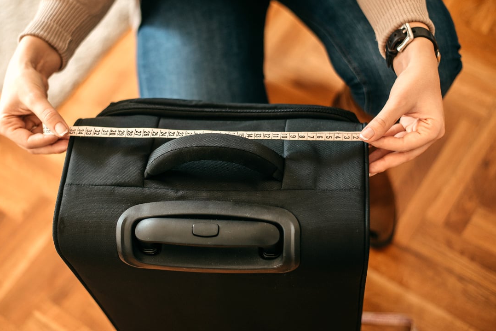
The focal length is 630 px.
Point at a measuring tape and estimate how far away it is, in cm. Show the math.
Pixel: (191, 132)
Edge pixels: (43, 130), (359, 137)
Span in pixels = sqrt((359 - 43)^2 + (137 - 130)^2) = 316 px
Actual span: about 34.6 cm
Depth = focal length * actual span / span in pixels = 630 * 34.6 / 316 = 69.0 cm
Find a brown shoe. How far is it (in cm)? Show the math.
Pixel: (375, 186)
Edge pixels: (346, 86), (390, 243)
Span in pixels = sqrt((390 - 346)^2 + (243 - 86)^2) = 163 px
Actual span: about 27.0 cm
Depth = focal length * actual span / span in pixels = 630 * 27.0 / 163 = 104.4 cm
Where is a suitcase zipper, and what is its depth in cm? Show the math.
Pixel: (225, 111)
Edge pixels: (99, 113), (355, 117)
Span in pixels = sqrt((355 - 99)^2 + (117 - 113)^2) = 256 px
Actual span: about 28.8 cm
Depth = focal length * actual span / span in pixels = 630 * 28.8 / 256 = 70.9 cm
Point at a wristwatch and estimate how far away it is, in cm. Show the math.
Pixel: (405, 40)
Edge pixels: (385, 48), (432, 34)
Span in pixels = sqrt((432 - 385)^2 + (48 - 34)^2) = 49 px
Actual span: about 5.8 cm
Depth = focal length * actual span / span in pixels = 630 * 5.8 / 49 = 74.6 cm
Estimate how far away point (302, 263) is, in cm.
63.9
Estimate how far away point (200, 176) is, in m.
0.665
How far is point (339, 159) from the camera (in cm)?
65.5
